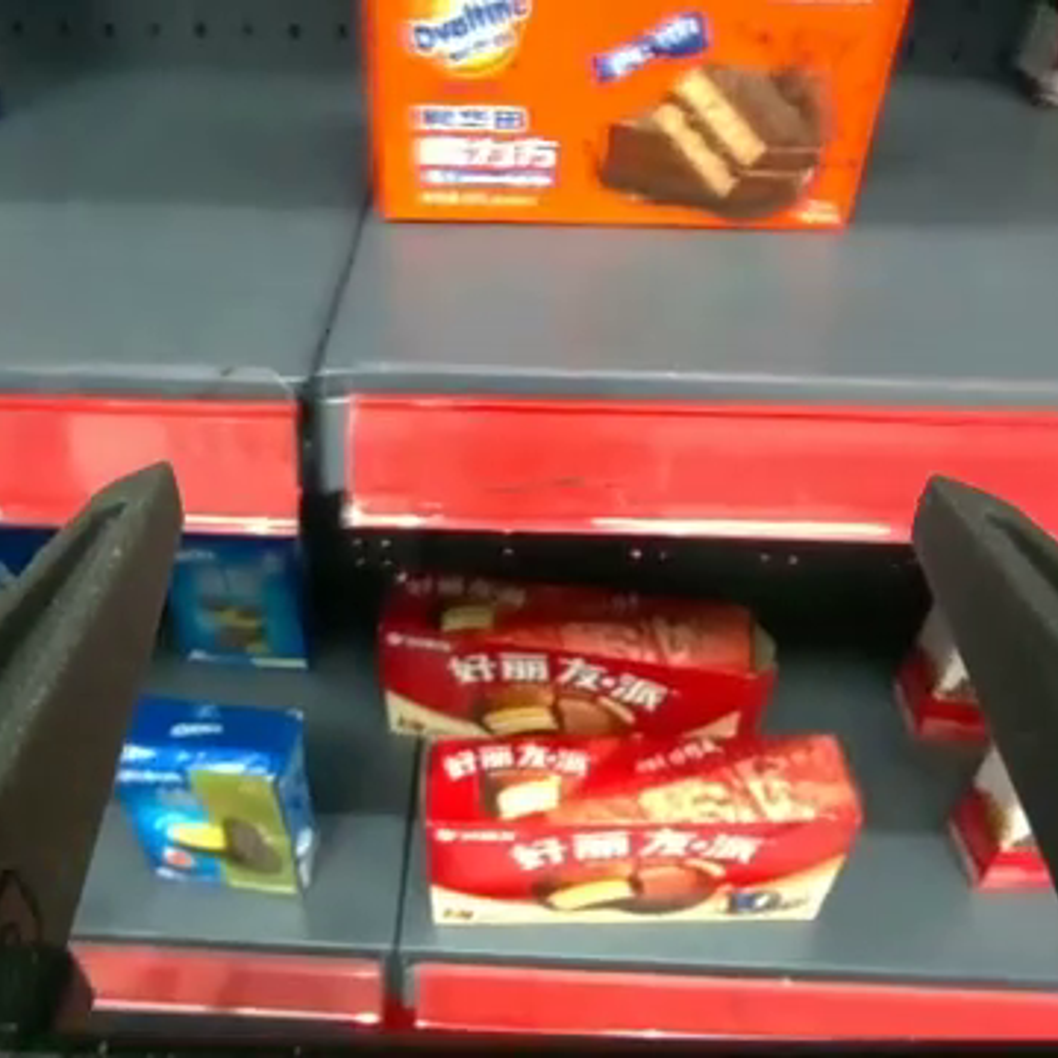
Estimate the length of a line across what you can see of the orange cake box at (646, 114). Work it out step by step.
Physical size ≈ 18.0 cm
Edges: (371, 114), (877, 114)
Apparent size = 877 − 371 = 506 px
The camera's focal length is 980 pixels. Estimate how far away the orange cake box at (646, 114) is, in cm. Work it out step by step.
Depth = focal length × physical size ÷ apparent size = 980 × 18.0 ÷ 506 = 34.9 cm
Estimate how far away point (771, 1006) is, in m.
0.58
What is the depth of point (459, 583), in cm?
65.0
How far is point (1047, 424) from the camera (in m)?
0.30
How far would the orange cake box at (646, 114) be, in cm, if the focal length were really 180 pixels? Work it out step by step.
Depth = focal length × physical size ÷ apparent size = 180 × 18.0 ÷ 506 = 6.4 cm
